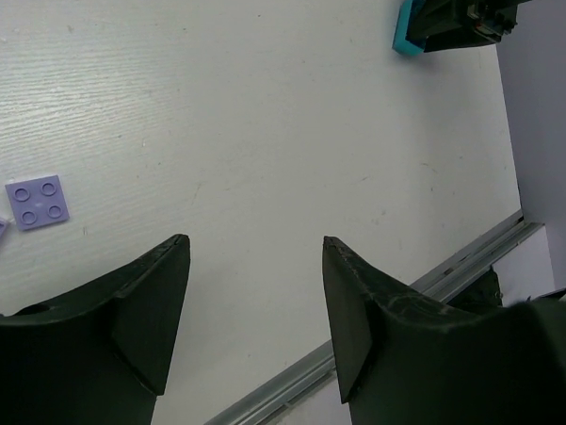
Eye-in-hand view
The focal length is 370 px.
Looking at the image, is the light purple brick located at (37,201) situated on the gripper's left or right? left
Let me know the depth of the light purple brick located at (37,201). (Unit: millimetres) 249
